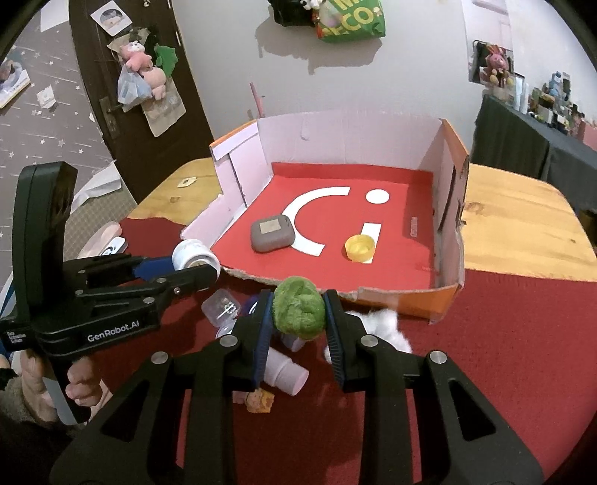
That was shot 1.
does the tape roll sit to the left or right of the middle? left
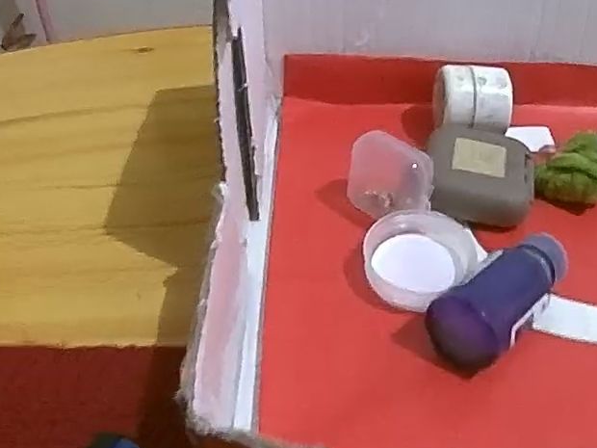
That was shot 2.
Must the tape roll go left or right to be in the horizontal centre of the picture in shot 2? left
